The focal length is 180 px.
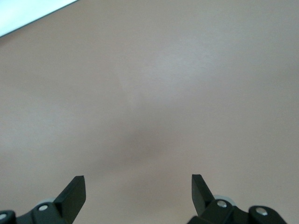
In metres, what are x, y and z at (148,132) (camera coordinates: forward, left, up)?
(0.586, 0.008, -0.063)

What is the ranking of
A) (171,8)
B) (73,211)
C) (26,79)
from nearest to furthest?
(73,211) < (171,8) < (26,79)

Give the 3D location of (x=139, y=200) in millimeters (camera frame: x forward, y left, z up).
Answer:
(614, 40, -300)

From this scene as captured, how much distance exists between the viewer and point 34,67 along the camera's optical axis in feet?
1.906

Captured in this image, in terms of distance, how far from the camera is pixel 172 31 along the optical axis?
539 mm

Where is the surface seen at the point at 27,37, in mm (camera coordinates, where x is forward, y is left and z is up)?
(570, 391, 240)

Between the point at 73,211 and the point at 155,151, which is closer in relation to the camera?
the point at 73,211

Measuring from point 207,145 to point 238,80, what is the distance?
0.226 metres

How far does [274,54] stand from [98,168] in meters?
0.656

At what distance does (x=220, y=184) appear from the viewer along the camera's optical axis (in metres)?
0.593

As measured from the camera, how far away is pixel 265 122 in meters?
0.558

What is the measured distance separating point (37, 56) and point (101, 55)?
0.210 metres

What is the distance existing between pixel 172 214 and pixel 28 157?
1.752ft

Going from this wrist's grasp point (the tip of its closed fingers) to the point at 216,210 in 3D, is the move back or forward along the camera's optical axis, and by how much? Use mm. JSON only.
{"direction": "back", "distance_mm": 65}

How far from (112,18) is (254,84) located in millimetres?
478

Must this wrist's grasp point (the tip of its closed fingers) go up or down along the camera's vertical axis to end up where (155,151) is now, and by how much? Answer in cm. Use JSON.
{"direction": "down", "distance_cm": 6.6}

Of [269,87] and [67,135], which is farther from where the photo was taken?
[67,135]

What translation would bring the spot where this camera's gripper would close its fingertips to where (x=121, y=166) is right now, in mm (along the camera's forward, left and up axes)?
(441, 88, -122)

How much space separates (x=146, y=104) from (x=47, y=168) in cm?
40.9

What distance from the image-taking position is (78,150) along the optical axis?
1.982 ft

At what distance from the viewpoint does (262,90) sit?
0.546 m

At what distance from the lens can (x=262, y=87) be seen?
0.545m

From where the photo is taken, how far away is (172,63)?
0.553 metres

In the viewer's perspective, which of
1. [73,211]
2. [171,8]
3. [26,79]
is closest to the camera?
[73,211]

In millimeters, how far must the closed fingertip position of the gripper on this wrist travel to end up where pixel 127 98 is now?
431

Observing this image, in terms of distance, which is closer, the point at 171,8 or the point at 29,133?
the point at 171,8

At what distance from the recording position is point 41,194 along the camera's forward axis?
0.631 metres
